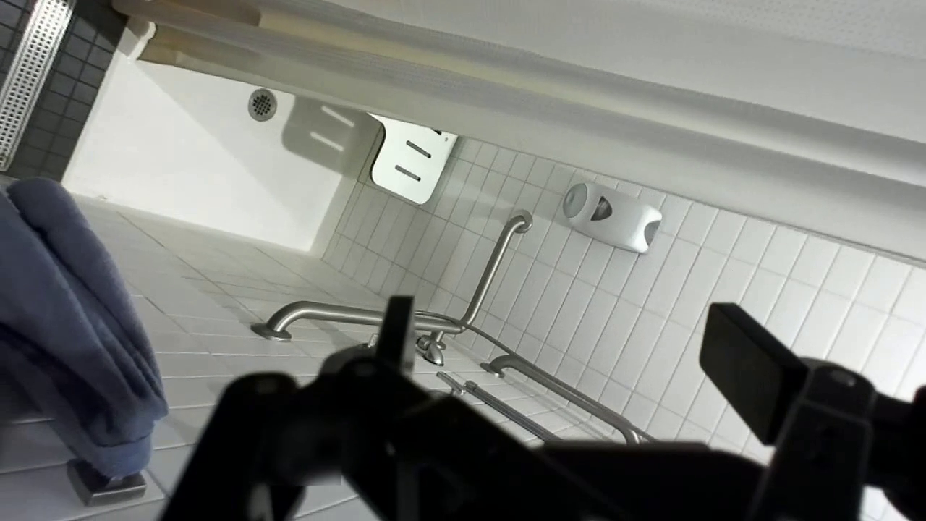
Reading this image like a line of Arabic text, which would you reach first, the metal hook or the grab bar?
=> The grab bar.
Counting pixel columns from the left edge, does the round drain sit in a higher-numbered column than the grab bar?
=> No.
To carry the metal hook over to the white dispenser, should the arm head toward the right side of the frame?
=> Yes.
Would the grab bar need a longer hook than the metal hook to pull it in to the camera?
=> Yes.
A person stands in front of the camera, facing it. Which of their hands, right or left, is farther from the white dispenser?
=> Right.
In image coordinates where y increases downward, which object has the smaller y value: the white dispenser or the grab bar?
=> The white dispenser.
